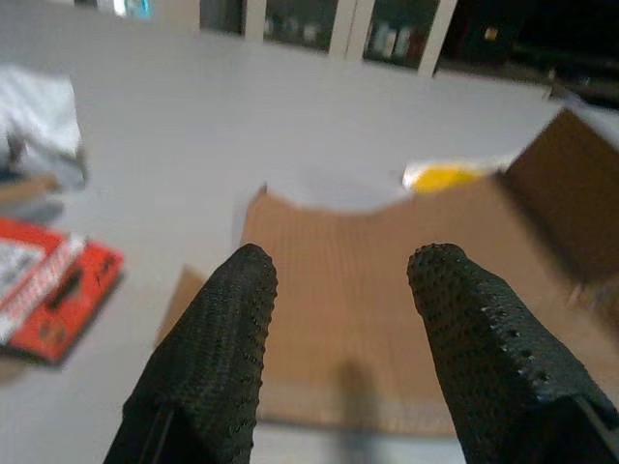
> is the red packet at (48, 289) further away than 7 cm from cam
Yes
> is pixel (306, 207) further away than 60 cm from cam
No
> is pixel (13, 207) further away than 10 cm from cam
Yes
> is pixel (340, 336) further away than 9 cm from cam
Yes
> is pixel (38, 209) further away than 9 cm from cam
Yes
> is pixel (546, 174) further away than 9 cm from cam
Yes
